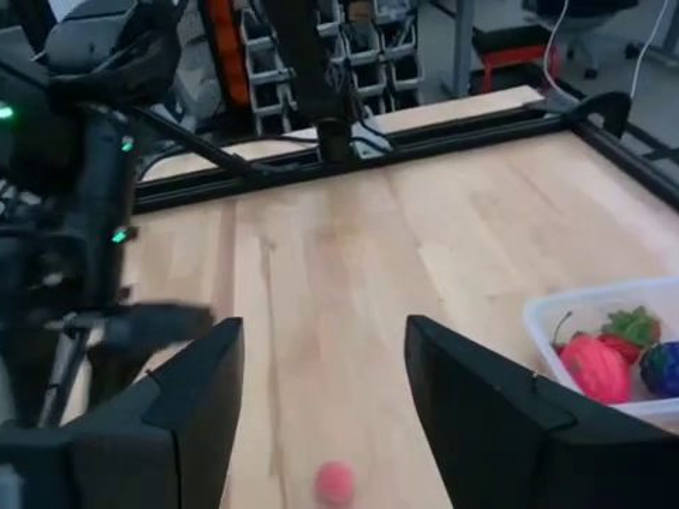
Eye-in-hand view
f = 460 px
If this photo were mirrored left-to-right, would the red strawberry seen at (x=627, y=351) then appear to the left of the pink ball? yes
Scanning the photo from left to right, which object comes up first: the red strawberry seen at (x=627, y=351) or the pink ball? the pink ball
